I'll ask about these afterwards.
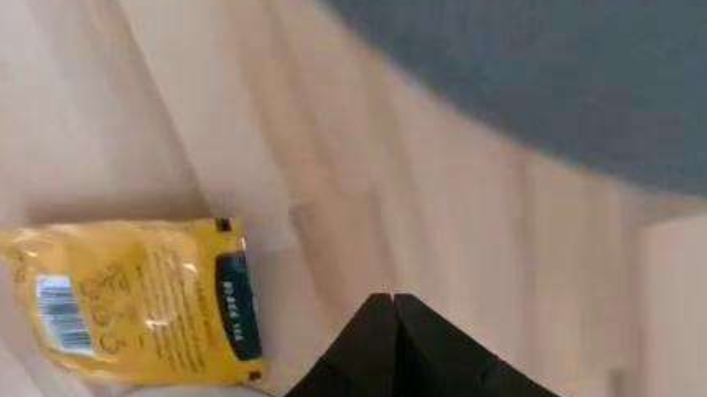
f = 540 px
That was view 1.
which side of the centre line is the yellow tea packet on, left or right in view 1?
left

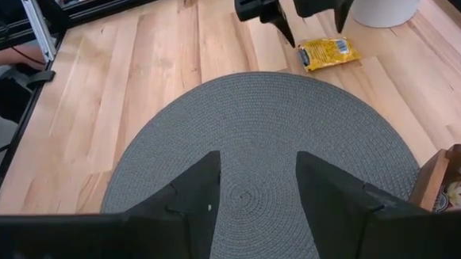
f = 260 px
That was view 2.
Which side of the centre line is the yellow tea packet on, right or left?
right

